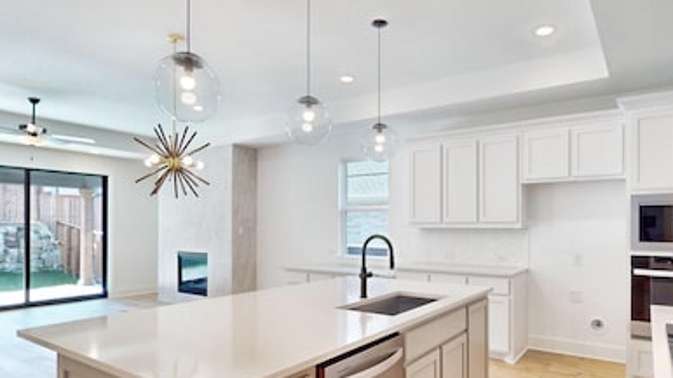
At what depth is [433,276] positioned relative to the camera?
449 cm

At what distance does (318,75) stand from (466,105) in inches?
60.7

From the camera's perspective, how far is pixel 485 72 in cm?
429

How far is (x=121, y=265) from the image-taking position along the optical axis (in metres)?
8.45

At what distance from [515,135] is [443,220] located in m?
1.16

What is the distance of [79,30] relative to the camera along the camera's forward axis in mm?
3853

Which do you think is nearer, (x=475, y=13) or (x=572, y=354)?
(x=475, y=13)

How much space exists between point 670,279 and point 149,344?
3.65 m

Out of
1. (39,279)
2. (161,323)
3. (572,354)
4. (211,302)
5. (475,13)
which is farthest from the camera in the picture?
(39,279)

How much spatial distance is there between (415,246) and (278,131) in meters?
2.48

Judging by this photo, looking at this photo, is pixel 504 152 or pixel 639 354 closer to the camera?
pixel 639 354

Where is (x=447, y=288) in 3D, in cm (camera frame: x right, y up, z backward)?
(79, -70, -298)

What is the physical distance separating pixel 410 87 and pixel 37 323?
5688mm

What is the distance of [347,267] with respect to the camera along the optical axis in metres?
5.76

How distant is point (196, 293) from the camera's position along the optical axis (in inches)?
290

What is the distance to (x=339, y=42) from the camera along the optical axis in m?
3.81

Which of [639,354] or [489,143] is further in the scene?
[489,143]

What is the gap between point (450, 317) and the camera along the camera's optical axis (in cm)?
258

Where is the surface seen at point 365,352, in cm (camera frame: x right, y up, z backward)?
(13, -69, -181)

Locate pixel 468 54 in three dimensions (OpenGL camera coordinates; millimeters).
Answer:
(1189, 1178, -3922)

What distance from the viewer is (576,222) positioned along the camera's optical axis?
13.8 feet

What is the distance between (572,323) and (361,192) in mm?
3102

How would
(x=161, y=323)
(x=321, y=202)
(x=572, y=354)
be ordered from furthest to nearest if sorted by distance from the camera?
(x=321, y=202), (x=572, y=354), (x=161, y=323)
